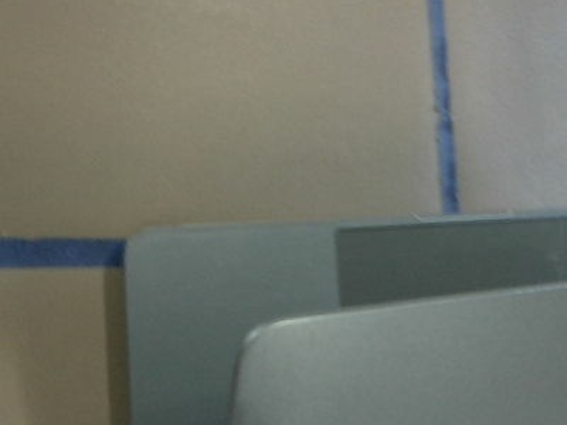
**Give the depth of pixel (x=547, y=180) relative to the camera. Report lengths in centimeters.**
Approximately 33.5 cm.

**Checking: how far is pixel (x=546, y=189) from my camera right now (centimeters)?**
Approximately 33.4 cm.

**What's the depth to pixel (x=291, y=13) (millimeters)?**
Approximately 271 mm.

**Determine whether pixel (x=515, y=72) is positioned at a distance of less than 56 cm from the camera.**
Yes.

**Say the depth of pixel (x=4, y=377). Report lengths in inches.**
Approximately 8.2 in.

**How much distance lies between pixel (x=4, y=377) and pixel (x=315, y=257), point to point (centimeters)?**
Approximately 12.0 cm.

